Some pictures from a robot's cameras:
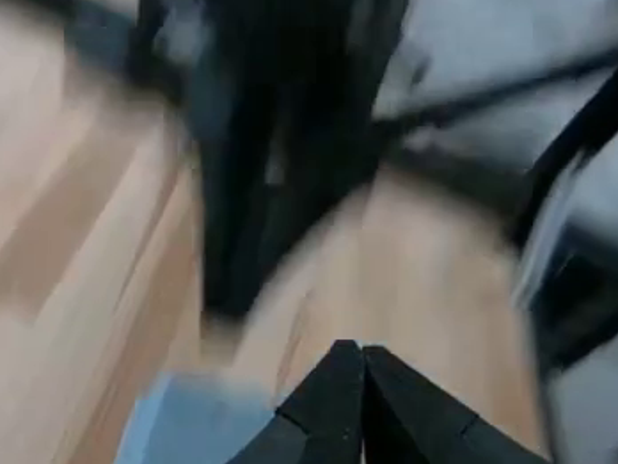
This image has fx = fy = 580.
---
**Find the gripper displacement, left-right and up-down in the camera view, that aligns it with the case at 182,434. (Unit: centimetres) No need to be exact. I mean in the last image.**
left 8, then down 14

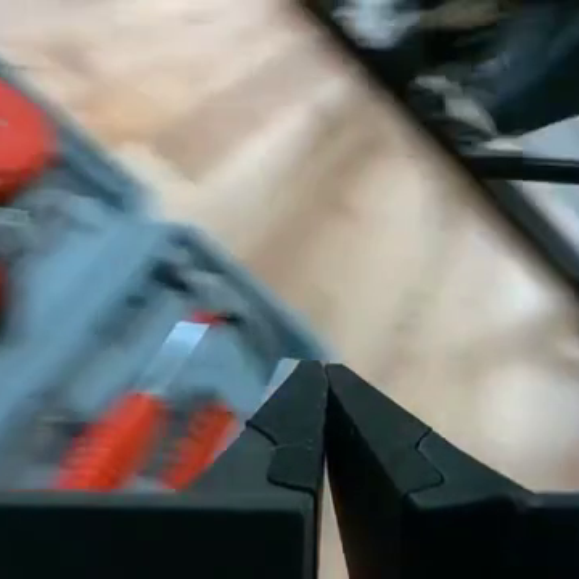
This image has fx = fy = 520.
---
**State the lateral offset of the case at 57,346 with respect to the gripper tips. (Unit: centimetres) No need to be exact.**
left 10

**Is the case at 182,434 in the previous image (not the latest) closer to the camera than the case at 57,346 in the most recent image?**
no

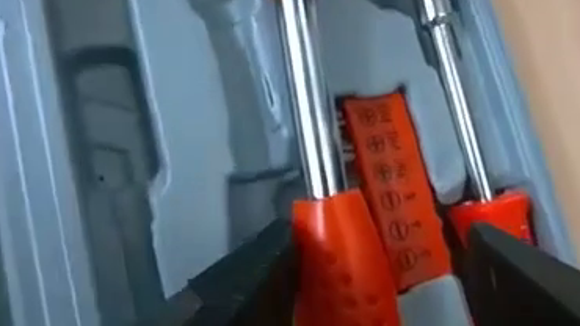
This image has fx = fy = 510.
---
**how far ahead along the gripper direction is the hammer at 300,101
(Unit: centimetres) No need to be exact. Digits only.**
1

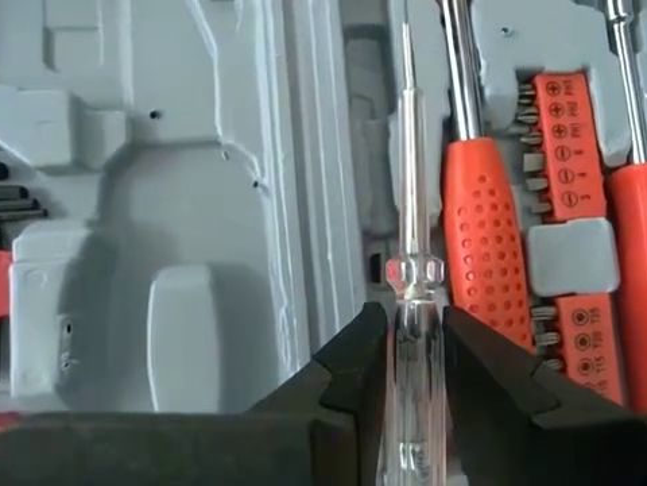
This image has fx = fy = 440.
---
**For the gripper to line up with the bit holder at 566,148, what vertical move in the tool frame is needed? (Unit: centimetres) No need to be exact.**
up 4

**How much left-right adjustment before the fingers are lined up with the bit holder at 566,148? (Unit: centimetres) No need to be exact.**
right 5

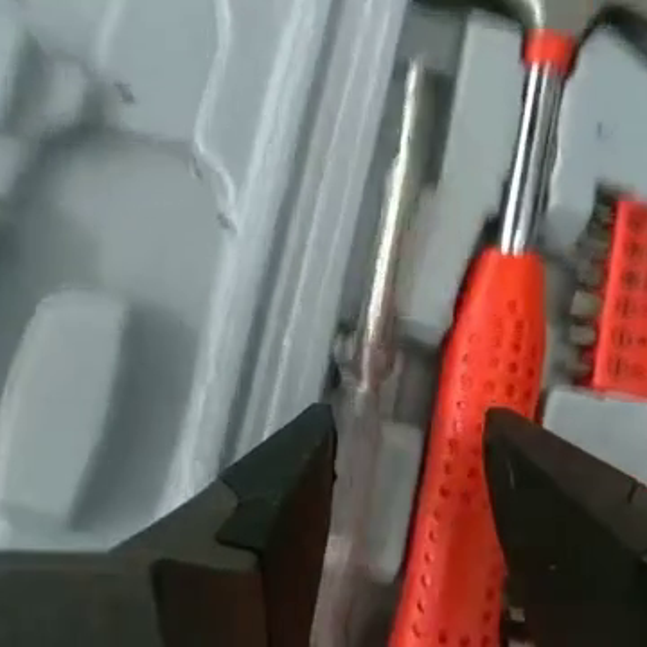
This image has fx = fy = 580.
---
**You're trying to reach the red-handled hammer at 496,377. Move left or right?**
right

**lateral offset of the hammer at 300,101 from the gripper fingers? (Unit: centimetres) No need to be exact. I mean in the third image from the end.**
left 2

